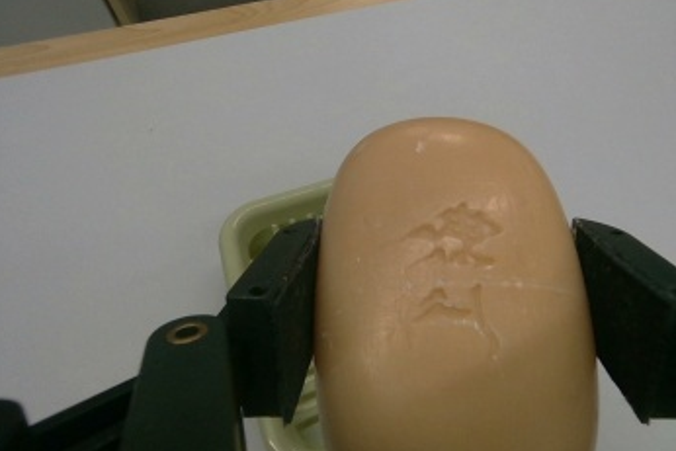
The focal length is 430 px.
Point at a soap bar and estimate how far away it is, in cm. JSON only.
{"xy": [456, 348], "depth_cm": 7.2}
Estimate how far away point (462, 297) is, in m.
0.08
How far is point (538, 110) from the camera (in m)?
0.29
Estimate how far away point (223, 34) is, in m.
0.35
